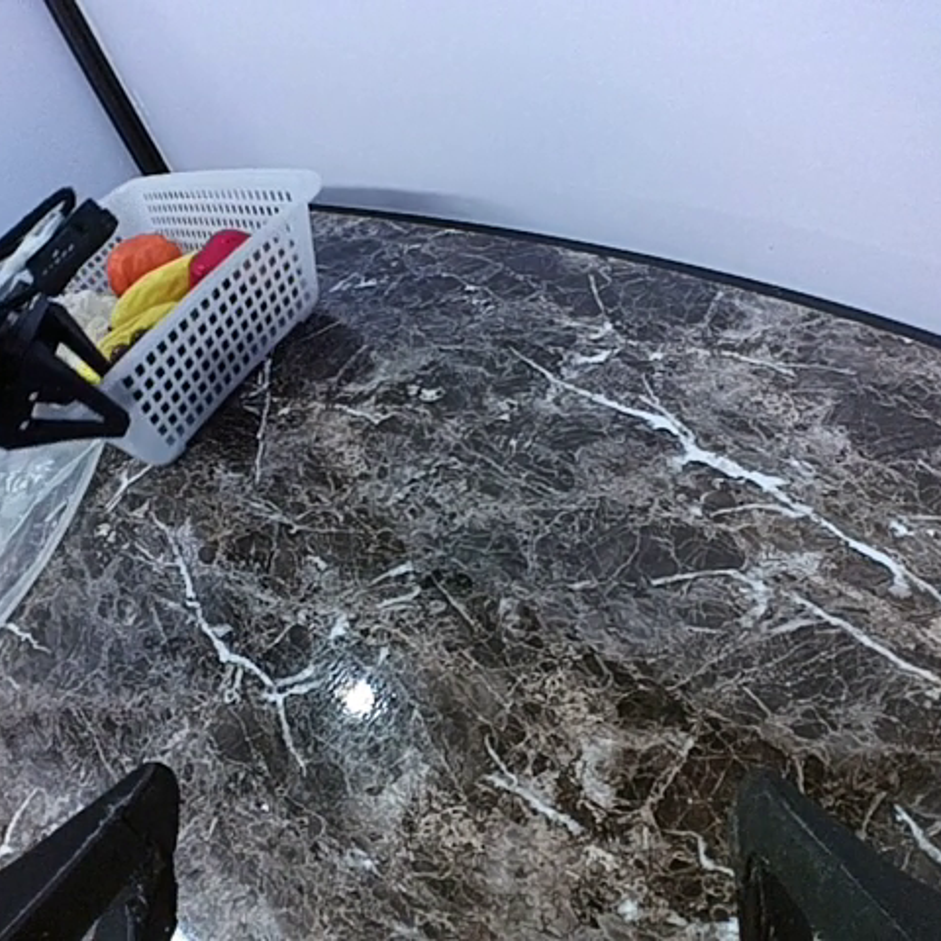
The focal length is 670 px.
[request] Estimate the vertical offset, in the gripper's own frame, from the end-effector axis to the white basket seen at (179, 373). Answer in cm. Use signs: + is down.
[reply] 3.7
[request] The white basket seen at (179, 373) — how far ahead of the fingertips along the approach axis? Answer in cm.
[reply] 35.2
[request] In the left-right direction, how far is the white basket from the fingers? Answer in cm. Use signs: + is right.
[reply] -18.9
